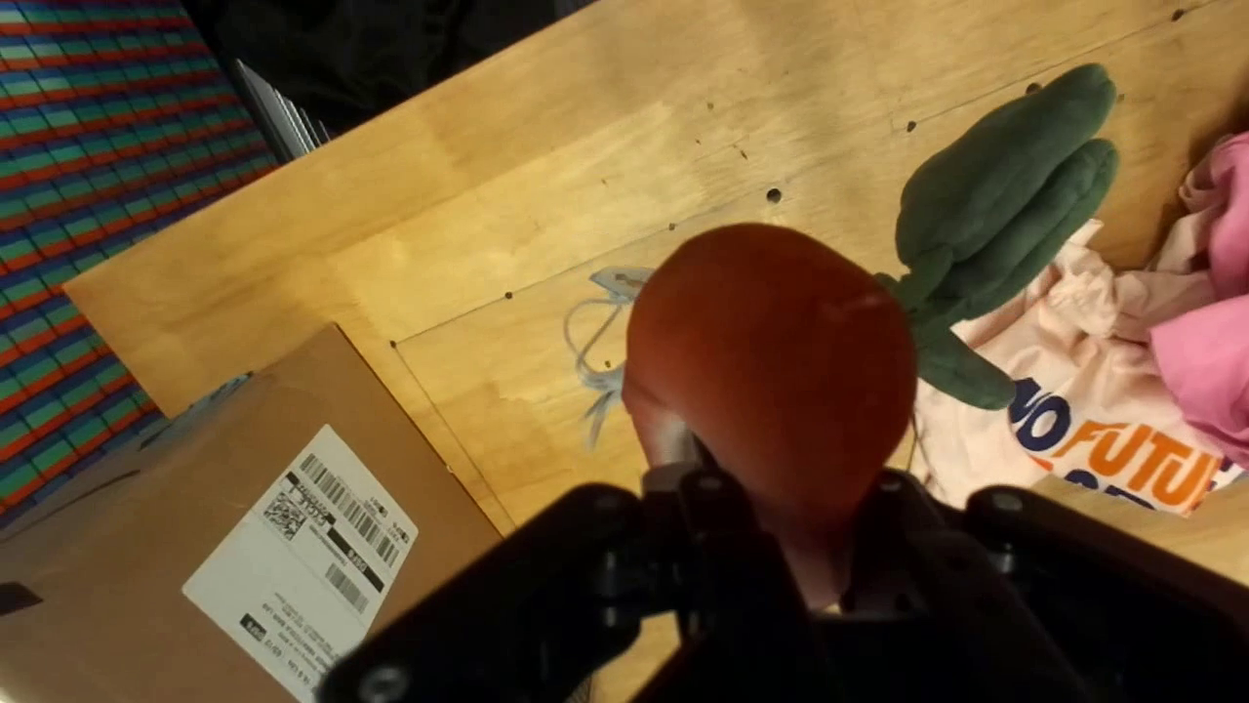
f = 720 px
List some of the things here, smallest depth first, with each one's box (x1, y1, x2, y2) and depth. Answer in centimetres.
- cardboard box: [0, 328, 500, 703]; 37.3 cm
- pink t-shirt: [911, 221, 1241, 515]; 45.3 cm
- gray string: [563, 294, 632, 449]; 53.1 cm
- black fabric: [186, 0, 570, 132]; 126.1 cm

